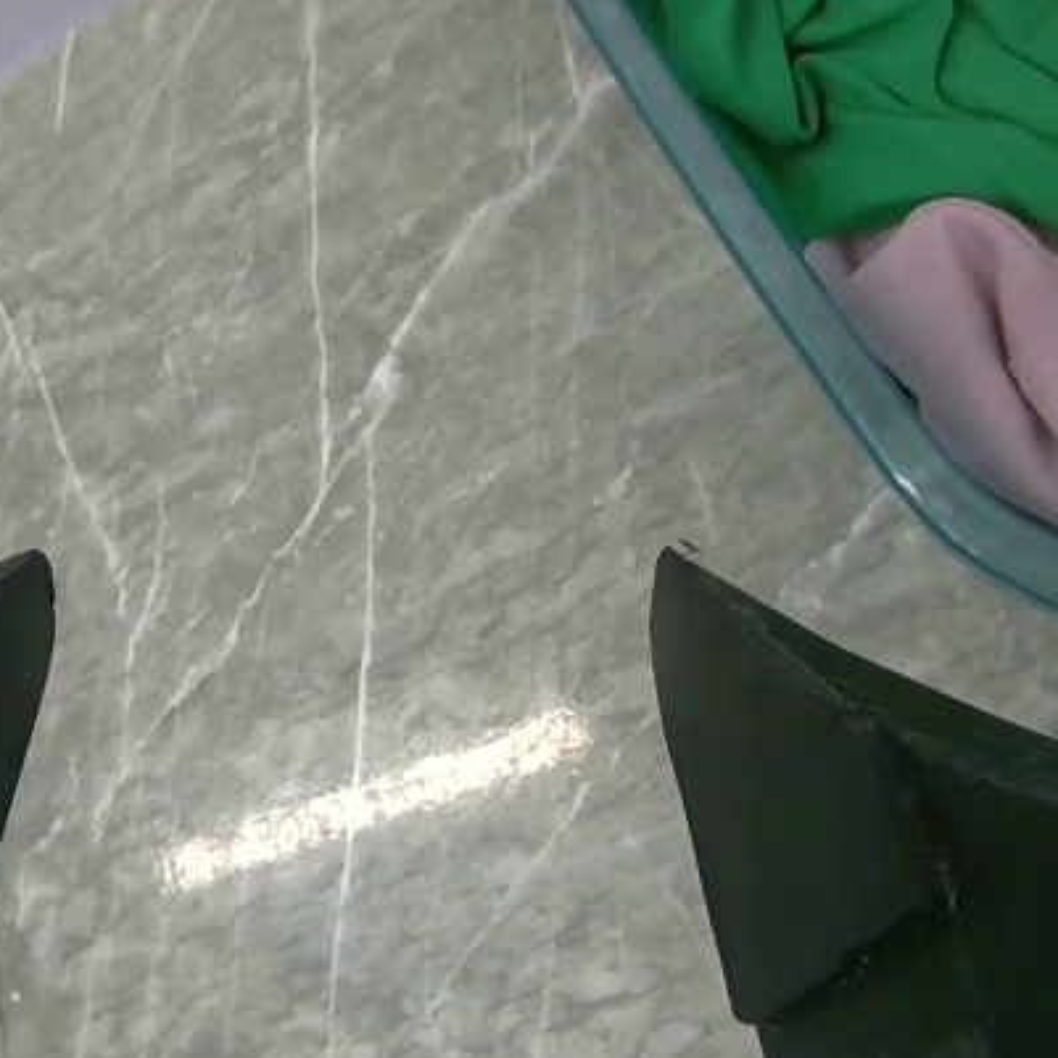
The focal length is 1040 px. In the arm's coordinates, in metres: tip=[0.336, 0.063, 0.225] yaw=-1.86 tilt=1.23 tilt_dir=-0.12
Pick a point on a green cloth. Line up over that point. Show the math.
Green cloth: at (916, 14)
Going straight down, the gripper lands at: (664, 701)
Gap right in the image ≈ 0.102 m
Gap up in the image ≈ 0.191 m
Image right, in the arm's axes = (cos(yaw), sin(yaw)) = (cos(-1.86), sin(-1.86)) = (-0.285, -0.958)
Image up, in the arm's axes = (-sin(yaw), cos(yaw)) = (0.958, -0.285)
Move = gap right × image right + gap up × image up = 0.102 × (-0.285, -0.958) + 0.191 × (0.958, -0.285) = (0.154, -0.152) m
Target = tip + move = (0.336, 0.063) + (0.154, -0.152) = (0.490, -0.089) m
Length of the move = √(0.154² + (-0.152)²) = 0.216 m
Already lined up (within 0.02 m)? 0.216 ≥ 0.02, so no
